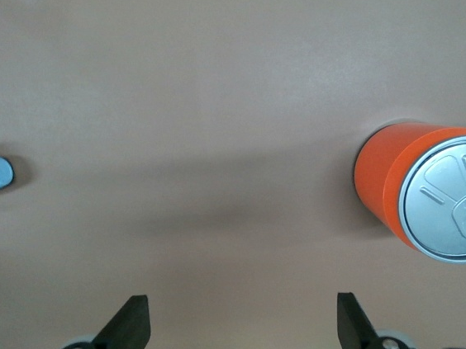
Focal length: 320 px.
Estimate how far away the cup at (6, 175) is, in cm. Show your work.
Actual span ≈ 5.4 cm
Opposite edges: (6, 158), (6, 187)
Span in pixels = 187 - 158 = 29 px
Depth = focal length · actual span / span in pixels = 320 · 5.4 / 29 = 59.6 cm
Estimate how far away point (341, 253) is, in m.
0.635
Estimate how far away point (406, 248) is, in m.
0.628
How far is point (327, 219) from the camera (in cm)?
62.1
